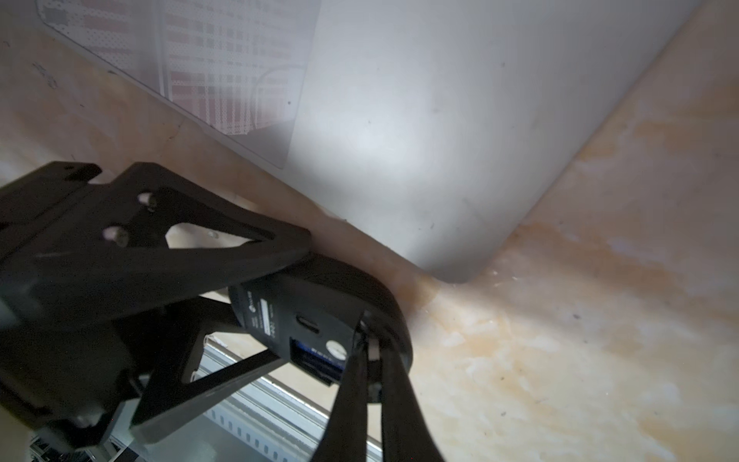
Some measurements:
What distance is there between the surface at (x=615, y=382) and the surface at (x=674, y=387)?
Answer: 1.7 cm
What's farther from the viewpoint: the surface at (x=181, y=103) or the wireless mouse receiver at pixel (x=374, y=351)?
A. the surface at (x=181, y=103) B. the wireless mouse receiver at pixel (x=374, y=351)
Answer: A
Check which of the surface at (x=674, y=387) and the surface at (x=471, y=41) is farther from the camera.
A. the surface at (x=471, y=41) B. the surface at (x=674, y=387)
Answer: B
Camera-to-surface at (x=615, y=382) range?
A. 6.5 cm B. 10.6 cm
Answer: B
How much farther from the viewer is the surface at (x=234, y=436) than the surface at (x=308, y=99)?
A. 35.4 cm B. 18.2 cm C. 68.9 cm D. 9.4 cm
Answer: B
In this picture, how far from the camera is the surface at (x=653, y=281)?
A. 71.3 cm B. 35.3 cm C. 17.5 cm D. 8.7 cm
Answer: D
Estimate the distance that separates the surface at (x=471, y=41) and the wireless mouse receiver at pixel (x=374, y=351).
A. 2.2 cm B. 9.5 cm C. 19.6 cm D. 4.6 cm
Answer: B
